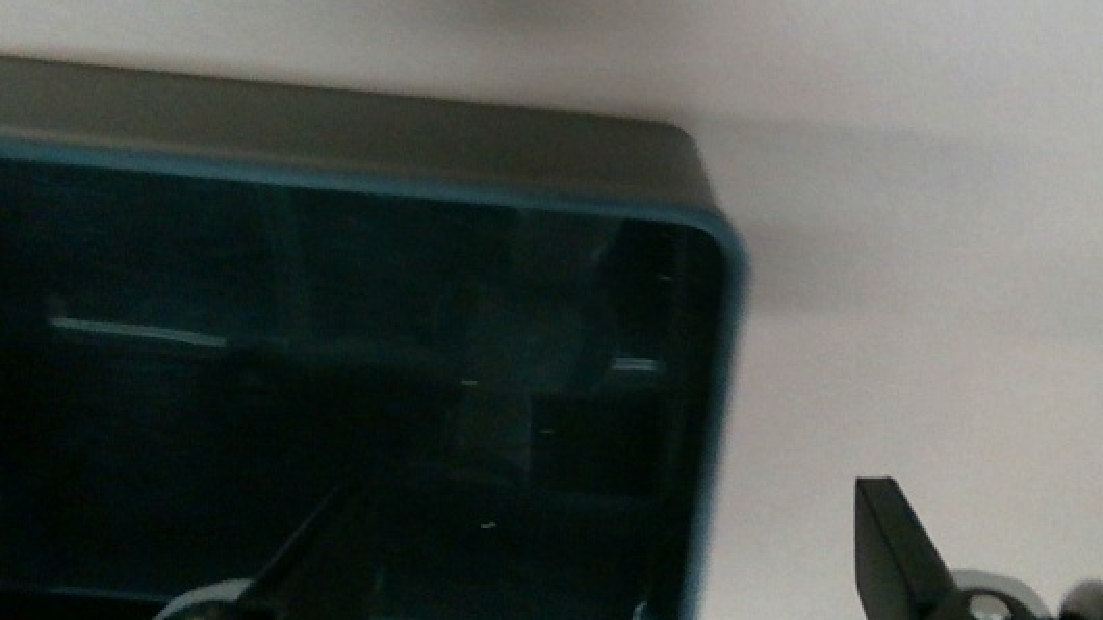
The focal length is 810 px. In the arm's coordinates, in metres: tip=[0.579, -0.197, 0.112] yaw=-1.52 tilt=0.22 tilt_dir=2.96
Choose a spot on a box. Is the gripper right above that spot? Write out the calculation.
Box: pixel (427, 371)
Going straight down, the gripper lands at: (653, 264)
Error right in the picture ≈ -0.078 m
Error up in the picture ≈ -0.036 m
Picture right, in the arm's axes = (cos(yaw), sin(yaw)) = (cos(-1.52), sin(-1.52)) = (0.051, -0.999)
Picture up, in the arm's axes = (-sin(yaw), cos(yaw)) = (0.999, 0.051)
Move = error right * picture right + error up * picture up = -0.078 * (0.051, -0.999) + (-0.036) * (0.999, 0.051) = (-0.040, 0.076) m
Goal = tip + move = (0.579, -0.197) + (-0.040, 0.076) = (0.539, -0.121) m
Length of the move = sqrt((-0.040)^2 + 0.076^2) = 0.086 m
Lined up (within 0.02 m)? 0.086 >= 0.02, so no
